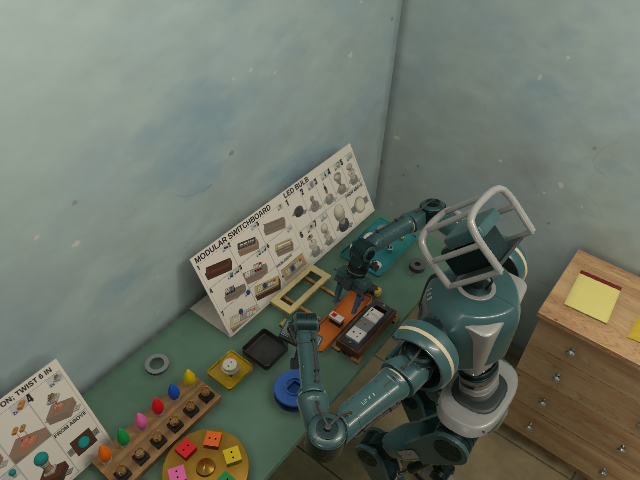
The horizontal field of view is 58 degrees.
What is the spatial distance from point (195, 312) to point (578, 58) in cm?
152.9

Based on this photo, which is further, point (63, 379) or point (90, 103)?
point (63, 379)

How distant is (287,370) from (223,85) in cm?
87.3

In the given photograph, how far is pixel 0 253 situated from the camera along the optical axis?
1.28m

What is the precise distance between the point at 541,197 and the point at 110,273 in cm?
162.3

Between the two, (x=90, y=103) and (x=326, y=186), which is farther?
(x=326, y=186)

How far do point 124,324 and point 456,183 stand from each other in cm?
148.8

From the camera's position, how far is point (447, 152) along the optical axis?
2443 millimetres

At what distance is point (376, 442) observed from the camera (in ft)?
6.32

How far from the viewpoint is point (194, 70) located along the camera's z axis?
4.921 feet

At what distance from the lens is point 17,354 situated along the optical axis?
1450 mm

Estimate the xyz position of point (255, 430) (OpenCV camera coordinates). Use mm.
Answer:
(-184, 542, 1648)

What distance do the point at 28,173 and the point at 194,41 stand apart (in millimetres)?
518

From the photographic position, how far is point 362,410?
4.221 feet

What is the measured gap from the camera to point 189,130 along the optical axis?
5.200ft

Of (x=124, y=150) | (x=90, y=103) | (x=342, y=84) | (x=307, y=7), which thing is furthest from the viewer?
(x=342, y=84)

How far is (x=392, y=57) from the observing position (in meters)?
2.34

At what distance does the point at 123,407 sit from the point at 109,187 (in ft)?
2.18

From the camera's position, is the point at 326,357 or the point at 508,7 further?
the point at 508,7

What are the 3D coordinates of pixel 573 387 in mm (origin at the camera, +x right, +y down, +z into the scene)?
(939, 547, 2145)

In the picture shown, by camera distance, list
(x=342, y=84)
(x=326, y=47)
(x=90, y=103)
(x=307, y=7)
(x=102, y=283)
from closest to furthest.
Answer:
1. (x=90, y=103)
2. (x=102, y=283)
3. (x=307, y=7)
4. (x=326, y=47)
5. (x=342, y=84)

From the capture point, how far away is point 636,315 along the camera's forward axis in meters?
2.05

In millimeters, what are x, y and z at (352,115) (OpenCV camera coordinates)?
(129, -493, 2290)
